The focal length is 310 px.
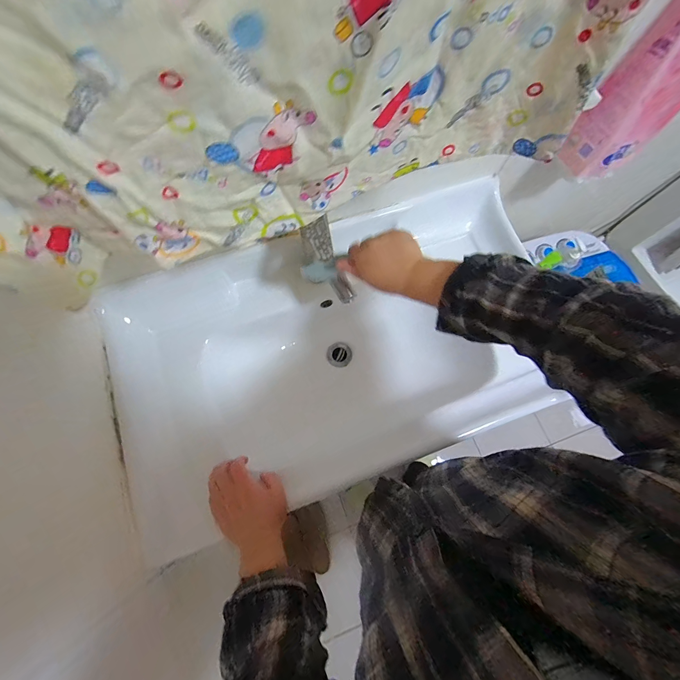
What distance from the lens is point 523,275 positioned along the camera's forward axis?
0.347 meters

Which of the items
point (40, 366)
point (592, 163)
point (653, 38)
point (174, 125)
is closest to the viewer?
point (174, 125)

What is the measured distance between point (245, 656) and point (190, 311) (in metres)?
0.490

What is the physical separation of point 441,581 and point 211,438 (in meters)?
0.442

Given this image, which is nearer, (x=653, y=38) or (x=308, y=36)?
(x=308, y=36)

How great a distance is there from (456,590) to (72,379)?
539mm

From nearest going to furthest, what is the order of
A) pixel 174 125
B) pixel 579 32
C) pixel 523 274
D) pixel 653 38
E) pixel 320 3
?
1. pixel 320 3
2. pixel 174 125
3. pixel 579 32
4. pixel 523 274
5. pixel 653 38

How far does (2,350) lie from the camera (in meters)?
0.377

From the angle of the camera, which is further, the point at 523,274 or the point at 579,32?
the point at 523,274

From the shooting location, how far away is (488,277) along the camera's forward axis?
1.181 ft

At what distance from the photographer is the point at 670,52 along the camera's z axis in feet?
1.537

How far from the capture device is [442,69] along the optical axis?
272mm

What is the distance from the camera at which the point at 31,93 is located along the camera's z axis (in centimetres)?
18.2

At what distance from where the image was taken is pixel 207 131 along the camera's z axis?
0.237 m

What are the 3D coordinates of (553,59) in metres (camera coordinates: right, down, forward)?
(0.190, -0.249, 0.278)

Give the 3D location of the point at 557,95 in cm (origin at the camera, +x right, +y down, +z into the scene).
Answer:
(20.6, -23.1, 29.5)

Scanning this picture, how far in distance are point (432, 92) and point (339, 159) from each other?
106mm

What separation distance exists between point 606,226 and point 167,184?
6.512ft

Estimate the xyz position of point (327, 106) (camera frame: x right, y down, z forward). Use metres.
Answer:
(-0.009, -0.183, 0.244)

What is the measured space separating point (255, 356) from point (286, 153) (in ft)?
1.435

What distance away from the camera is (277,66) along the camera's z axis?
0.216 meters

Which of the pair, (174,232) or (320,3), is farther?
(174,232)

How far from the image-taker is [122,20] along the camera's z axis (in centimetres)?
17.0
